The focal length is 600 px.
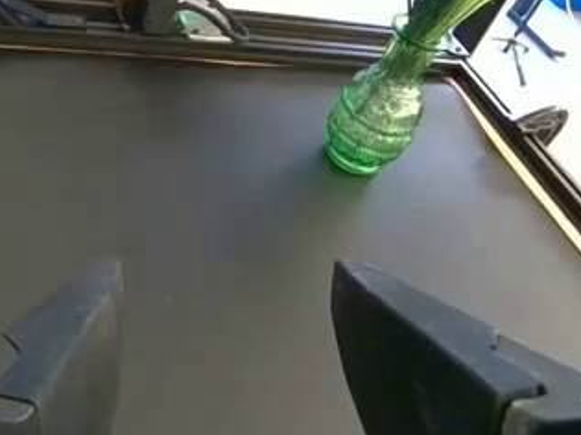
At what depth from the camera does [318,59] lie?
2.163ft

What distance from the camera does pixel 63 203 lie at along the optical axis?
0.417 metres

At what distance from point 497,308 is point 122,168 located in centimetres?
30.9

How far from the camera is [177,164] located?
1.592ft

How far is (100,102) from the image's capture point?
0.505m

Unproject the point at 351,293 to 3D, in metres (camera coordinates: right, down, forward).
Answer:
(0.009, 0.012, 0.101)

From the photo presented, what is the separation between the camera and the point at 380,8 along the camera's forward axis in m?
0.788

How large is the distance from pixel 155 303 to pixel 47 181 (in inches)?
5.08

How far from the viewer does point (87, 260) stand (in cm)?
39.2

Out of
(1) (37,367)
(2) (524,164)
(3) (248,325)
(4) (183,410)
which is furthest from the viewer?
(2) (524,164)

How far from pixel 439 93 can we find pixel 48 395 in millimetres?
697

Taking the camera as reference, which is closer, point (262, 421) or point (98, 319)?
point (98, 319)

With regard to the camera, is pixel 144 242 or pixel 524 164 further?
pixel 524 164

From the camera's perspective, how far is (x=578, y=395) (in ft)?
0.226

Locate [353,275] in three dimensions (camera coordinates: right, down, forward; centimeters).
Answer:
(1.0, 0.9, 10.2)

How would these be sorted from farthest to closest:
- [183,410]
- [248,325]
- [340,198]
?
[340,198] > [248,325] > [183,410]

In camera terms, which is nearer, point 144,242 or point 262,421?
point 262,421

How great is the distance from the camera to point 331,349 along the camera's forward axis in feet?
1.361

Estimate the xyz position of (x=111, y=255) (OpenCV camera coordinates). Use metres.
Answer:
(-0.124, 0.026, 0.403)

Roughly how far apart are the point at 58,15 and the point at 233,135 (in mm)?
210

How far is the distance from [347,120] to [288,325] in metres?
0.205

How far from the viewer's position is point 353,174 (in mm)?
552

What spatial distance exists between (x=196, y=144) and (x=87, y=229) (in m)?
0.137
